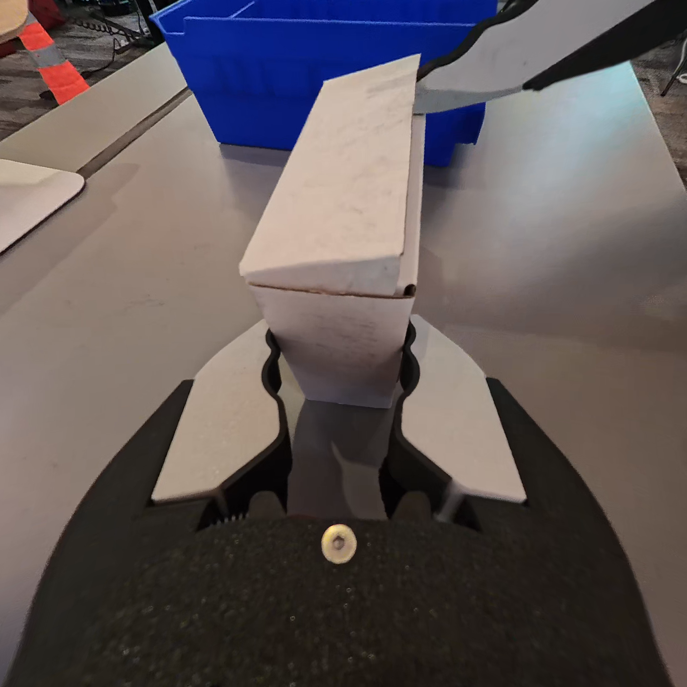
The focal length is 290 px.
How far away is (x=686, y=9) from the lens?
97 millimetres

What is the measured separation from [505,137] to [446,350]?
339 mm

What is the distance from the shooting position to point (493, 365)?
18.2 cm

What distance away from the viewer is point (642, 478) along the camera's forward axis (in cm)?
14.7

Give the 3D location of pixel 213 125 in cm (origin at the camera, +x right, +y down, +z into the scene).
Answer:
(-14.3, -24.1, 31.8)

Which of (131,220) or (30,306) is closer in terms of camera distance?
(30,306)

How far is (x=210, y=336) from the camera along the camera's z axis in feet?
0.667

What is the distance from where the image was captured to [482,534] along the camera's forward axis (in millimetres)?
54

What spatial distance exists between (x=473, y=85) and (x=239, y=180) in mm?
248

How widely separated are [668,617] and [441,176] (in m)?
0.325

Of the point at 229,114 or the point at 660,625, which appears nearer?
the point at 660,625

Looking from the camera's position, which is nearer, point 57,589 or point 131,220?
point 57,589

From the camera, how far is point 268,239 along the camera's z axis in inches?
3.56

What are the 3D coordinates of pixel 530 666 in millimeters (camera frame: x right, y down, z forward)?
(24, 42, 37)

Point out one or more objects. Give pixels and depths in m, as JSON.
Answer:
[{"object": "orange cone", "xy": [52, 63], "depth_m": 1.202}, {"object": "grey table", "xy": [149, 297], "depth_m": 0.224}, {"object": "blue bin", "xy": [260, 74], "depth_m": 0.260}, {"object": "white mailer box", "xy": [345, 208], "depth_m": 0.090}]

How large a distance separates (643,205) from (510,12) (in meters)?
0.244

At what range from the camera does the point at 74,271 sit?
243mm

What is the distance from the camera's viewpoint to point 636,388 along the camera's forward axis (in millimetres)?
170
